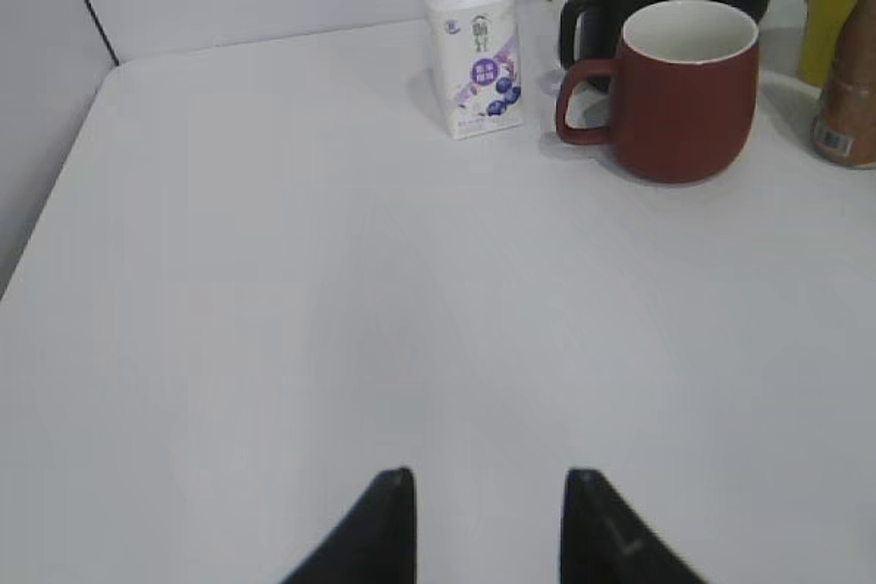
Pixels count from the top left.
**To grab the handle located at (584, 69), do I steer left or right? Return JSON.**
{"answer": "right"}

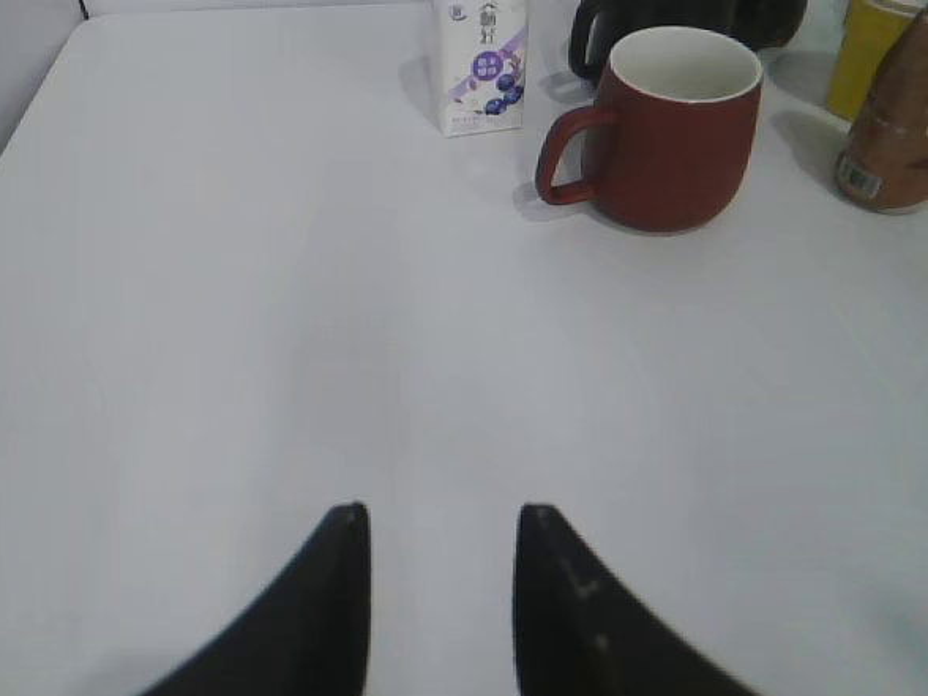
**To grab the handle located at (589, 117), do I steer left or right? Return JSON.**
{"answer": "right"}

